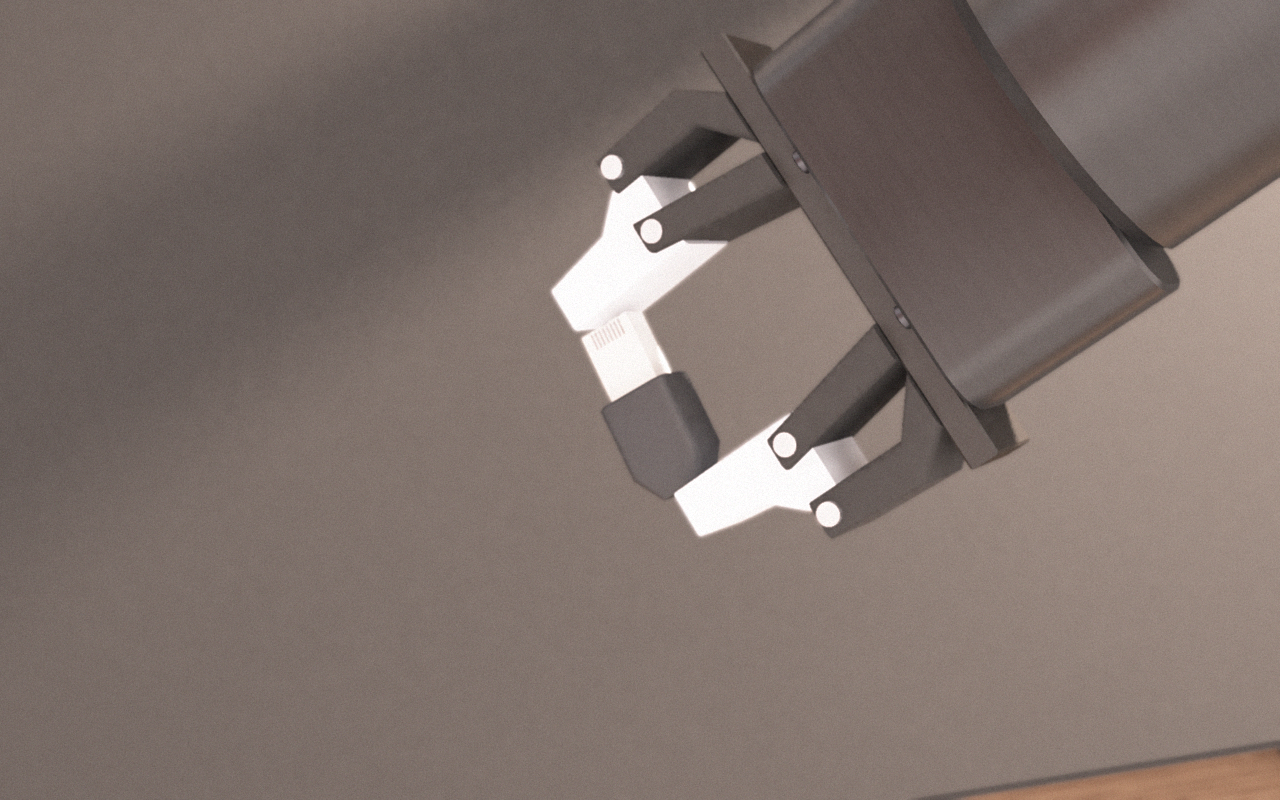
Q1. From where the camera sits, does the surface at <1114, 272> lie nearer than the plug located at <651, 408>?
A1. Yes.

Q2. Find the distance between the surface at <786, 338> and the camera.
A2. 513 mm.

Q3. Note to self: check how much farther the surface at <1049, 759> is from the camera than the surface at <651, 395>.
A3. 163 mm.

